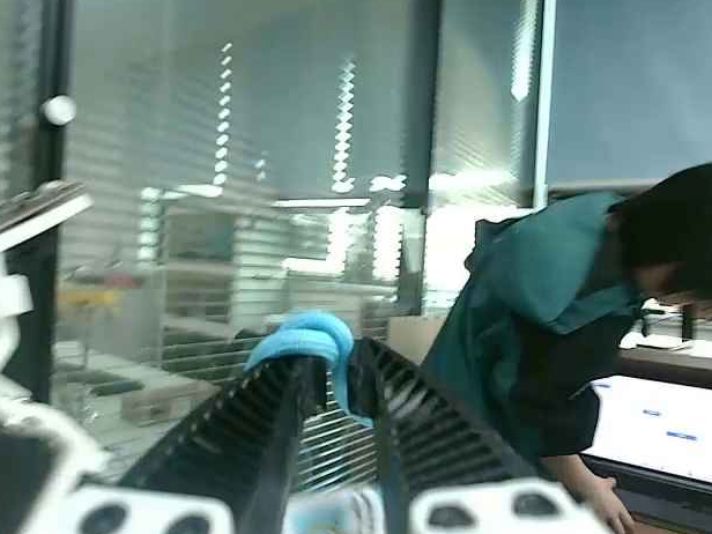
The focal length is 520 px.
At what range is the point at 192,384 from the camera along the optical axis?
79.9 cm

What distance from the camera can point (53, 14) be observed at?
0.621m

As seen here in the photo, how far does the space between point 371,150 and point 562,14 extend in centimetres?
119.8

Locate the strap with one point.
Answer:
[309, 341]

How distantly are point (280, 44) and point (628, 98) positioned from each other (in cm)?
132.4

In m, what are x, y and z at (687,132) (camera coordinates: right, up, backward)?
(1.047, 0.426, -1.638)

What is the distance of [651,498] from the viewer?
1.010 meters

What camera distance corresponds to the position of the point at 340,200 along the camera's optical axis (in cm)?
104.8

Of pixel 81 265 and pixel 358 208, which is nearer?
pixel 81 265

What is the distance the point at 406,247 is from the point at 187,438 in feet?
3.717

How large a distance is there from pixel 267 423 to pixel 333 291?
93.1 centimetres

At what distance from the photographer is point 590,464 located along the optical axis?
1.090 metres

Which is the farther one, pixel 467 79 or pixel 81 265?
pixel 467 79

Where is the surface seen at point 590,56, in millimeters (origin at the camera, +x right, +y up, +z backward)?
(806, 727, -1795)

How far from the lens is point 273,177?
0.918 meters

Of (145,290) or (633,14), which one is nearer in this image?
(145,290)

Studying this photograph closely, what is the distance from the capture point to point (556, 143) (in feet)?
6.066

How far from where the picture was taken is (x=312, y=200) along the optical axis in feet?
3.257
